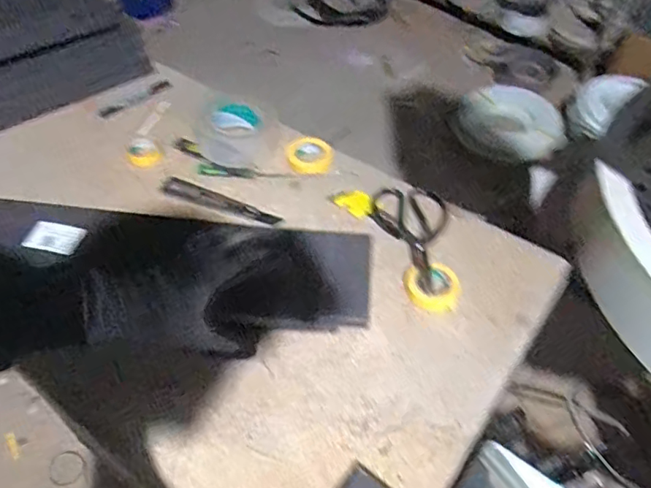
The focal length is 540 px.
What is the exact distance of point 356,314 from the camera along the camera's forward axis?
2.030 ft

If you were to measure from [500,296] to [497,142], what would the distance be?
5.006 ft

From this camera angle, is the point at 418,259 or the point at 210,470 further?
the point at 418,259

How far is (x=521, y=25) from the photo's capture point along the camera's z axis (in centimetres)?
238.4

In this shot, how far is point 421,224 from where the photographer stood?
2.404 ft

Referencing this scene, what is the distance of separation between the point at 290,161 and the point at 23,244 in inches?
14.46

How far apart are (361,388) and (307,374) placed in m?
0.061

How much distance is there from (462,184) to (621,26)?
0.907 metres

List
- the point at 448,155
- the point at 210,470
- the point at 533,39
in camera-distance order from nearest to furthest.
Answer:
the point at 210,470 → the point at 448,155 → the point at 533,39

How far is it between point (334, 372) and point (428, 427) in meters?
0.114

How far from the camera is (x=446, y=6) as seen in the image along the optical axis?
2.501m

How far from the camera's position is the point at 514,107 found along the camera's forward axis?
2072mm

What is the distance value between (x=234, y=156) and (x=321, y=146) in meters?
0.133

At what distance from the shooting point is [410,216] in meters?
0.737

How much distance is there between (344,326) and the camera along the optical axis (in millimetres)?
618

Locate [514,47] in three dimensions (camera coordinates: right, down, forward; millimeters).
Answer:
(838, -875, 2396)

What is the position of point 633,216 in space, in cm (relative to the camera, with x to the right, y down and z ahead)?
(39.2, -3.5, 68.6)

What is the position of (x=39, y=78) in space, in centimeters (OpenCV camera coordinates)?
(-46.1, -26.7, 87.0)

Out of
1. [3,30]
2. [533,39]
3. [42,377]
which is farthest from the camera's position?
[533,39]

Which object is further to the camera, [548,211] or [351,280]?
[548,211]

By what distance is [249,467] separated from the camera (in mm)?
543

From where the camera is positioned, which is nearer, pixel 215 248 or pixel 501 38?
pixel 215 248

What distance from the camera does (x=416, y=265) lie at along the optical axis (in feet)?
2.208
